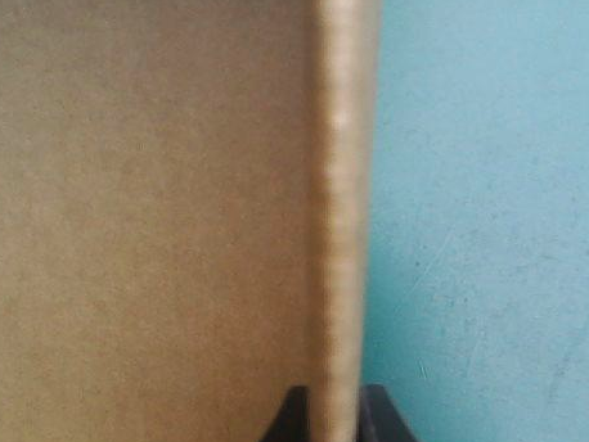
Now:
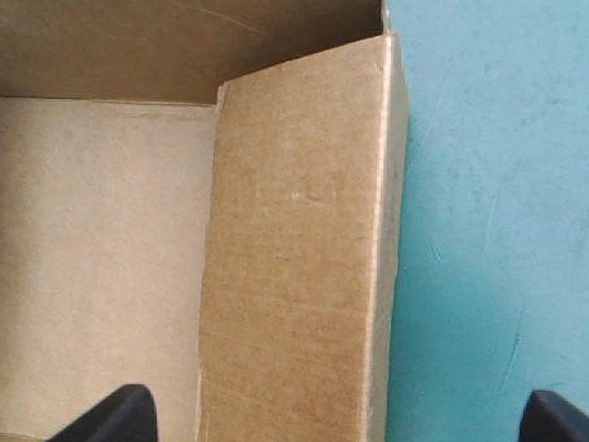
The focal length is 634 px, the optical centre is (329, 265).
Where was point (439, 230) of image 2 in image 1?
[428, 350]
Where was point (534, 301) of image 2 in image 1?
[503, 433]
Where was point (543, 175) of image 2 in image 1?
[529, 319]
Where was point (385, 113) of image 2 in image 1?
moved
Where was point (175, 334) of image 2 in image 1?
hidden
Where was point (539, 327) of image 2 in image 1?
out of view
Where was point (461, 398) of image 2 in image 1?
out of view
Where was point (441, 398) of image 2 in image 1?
out of view
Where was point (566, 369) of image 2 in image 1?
out of view
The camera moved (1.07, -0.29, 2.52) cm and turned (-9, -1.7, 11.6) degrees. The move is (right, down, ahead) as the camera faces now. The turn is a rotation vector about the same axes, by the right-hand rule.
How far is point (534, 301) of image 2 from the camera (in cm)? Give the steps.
In image 1: (503, 433)
Lens distortion: small
With the camera's turn undone = (503, 433) rotated by (9, 1.7, -11.6) degrees = (539, 292)
Disparity in y = 292 - 301 = -9 px, too small to triangulate
Depth by eye: about 29.1 cm
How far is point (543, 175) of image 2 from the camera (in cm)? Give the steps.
In image 1: (529, 319)
Lens distortion: small
With the camera's turn undone = (529, 319) rotated by (9, 1.7, -11.6) degrees = (547, 176)
Disparity in x = 547 - 543 = 4 px, too small to triangulate
Depth by eye: about 29.1 cm
